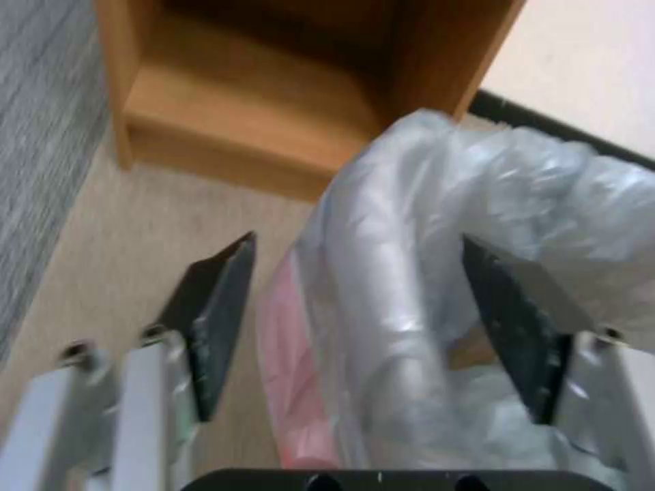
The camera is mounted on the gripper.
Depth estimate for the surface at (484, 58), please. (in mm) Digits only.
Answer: 361
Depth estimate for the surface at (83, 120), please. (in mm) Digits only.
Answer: 426
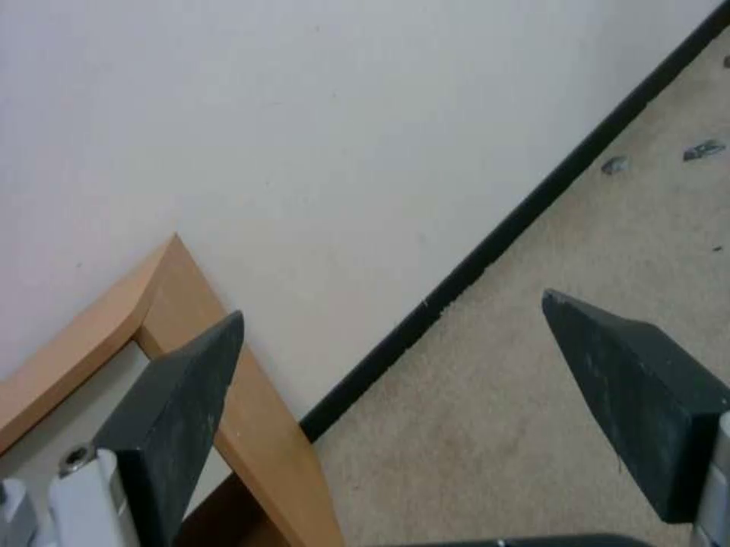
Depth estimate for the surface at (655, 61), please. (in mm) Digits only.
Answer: 1067
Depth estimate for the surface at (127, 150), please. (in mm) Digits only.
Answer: 623
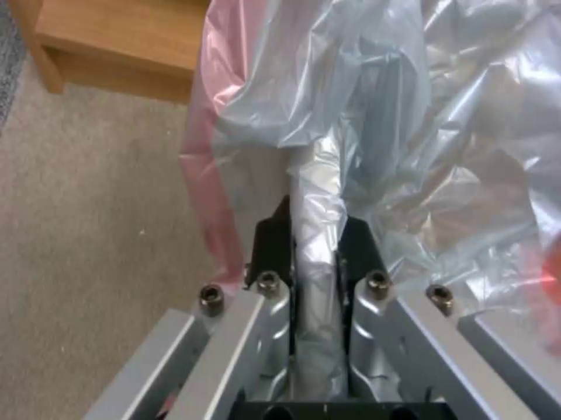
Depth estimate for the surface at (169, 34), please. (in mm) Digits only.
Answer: 327
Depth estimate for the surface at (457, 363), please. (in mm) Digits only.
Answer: 63
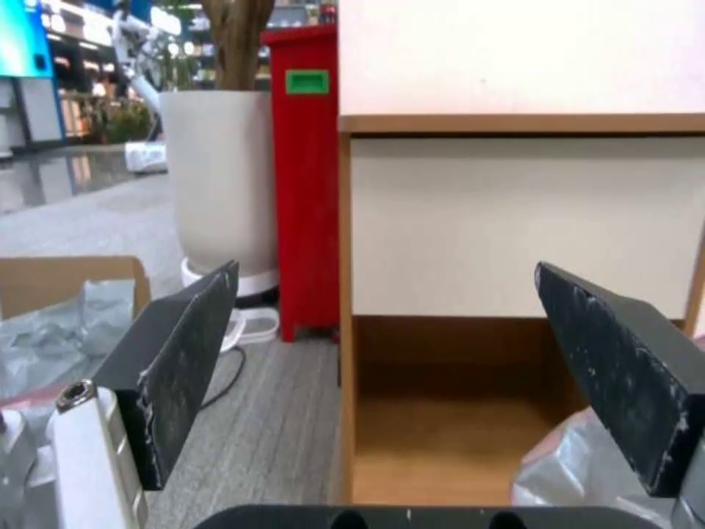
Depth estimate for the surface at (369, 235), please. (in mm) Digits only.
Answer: 381
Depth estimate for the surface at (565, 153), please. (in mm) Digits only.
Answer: 349
